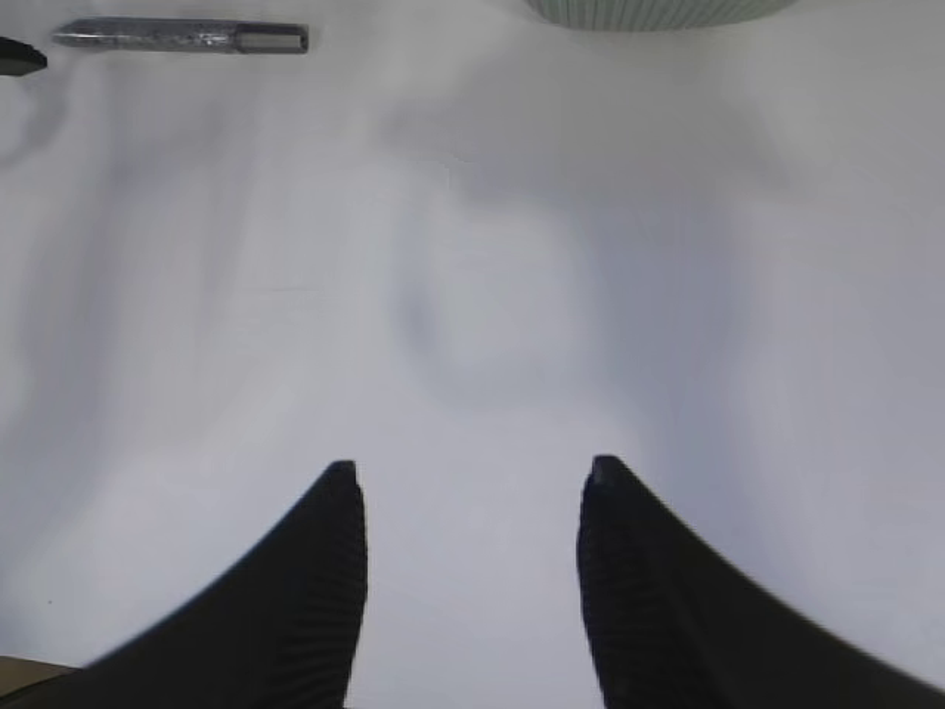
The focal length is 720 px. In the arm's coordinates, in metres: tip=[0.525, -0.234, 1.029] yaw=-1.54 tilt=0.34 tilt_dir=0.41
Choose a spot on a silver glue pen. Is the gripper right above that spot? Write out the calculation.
Silver glue pen: at (93, 33)
Going straight down, the gripper lands at: (520, 324)
Offset right in the image ≈ -0.213 m
Offset up in the image ≈ 0.142 m
Image right, in the arm's axes = (cos(yaw), sin(yaw)) = (cos(-1.54), sin(-1.54)) = (0.031, -1.000)
Image up, in the arm's axes = (-sin(yaw), cos(yaw)) = (1.000, 0.031)
Move = offset right × image right + offset up × image up = -0.213 × (0.031, -1.000) + 0.142 × (1.000, 0.031) = (0.135, 0.217) m
Target = tip + move = (0.525, -0.234) + (0.135, 0.217) = (0.660, -0.017) m
Length of the move = √(0.135² + 0.217²) = 0.256 m
Lined up (within 0.02 m)? 0.256 ≥ 0.02, so no
